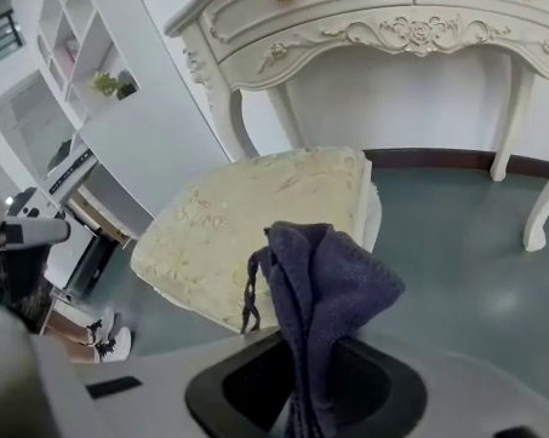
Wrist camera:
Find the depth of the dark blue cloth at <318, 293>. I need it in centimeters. Relative to the camera, the dark blue cloth at <318, 293> sits at a depth of 8.7 cm.
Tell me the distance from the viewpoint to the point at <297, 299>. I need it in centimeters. From the lens, the point at <297, 299> is about 8.6 cm away.
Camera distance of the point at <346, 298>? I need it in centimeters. The estimated depth of the point at <346, 298> from the camera is 7.9 cm.
